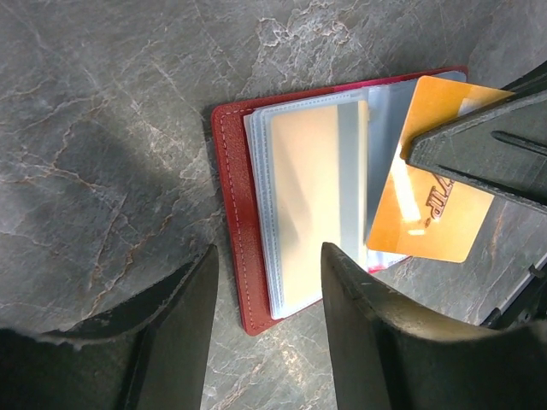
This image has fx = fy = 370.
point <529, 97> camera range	148 mm
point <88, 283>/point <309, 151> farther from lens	point <309, 151>
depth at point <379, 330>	69 mm
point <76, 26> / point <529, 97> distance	167 mm
